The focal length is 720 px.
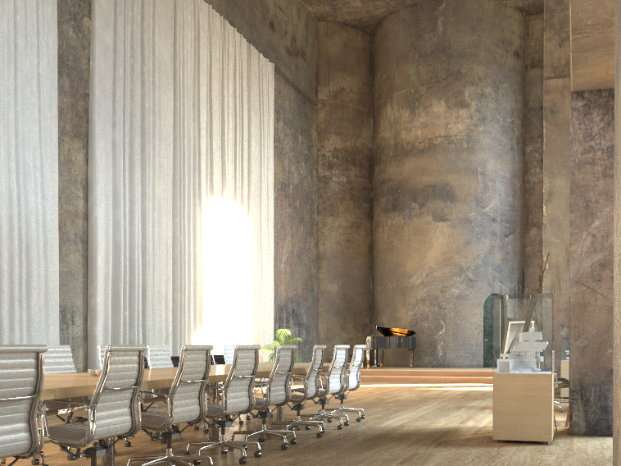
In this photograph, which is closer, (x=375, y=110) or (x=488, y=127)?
(x=488, y=127)

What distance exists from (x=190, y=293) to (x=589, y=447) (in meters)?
10.3

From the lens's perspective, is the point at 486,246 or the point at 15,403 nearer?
the point at 15,403

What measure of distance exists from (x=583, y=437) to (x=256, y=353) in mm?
3835

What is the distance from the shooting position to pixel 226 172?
57.3 feet

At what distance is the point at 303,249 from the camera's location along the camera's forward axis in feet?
74.1

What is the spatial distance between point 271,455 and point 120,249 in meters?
7.72

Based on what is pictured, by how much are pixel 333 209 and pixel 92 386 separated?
19.7 m

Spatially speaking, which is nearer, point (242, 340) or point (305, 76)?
point (242, 340)

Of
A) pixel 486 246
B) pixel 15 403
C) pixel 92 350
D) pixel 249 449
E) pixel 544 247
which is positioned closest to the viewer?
pixel 15 403

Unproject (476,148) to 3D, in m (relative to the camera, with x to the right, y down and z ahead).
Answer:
(5.07, -2.55, 22.53)

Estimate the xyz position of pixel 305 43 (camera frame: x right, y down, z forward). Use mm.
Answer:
(-116, -5802, 23803)

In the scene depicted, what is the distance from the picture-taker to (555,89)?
15.3m

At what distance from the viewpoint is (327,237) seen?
23915mm

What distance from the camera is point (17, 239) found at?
36.1 ft

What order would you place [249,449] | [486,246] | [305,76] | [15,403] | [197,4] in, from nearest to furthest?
1. [15,403]
2. [249,449]
3. [197,4]
4. [486,246]
5. [305,76]

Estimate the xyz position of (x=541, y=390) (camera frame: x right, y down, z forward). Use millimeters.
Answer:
(2350, 1578, 7102)

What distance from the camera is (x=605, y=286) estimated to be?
7899 mm

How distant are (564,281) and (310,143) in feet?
36.5

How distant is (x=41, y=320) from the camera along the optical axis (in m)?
11.3

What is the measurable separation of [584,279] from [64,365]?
5.59 meters

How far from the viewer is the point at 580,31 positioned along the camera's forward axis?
683 centimetres

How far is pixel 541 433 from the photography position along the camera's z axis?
7.03 metres
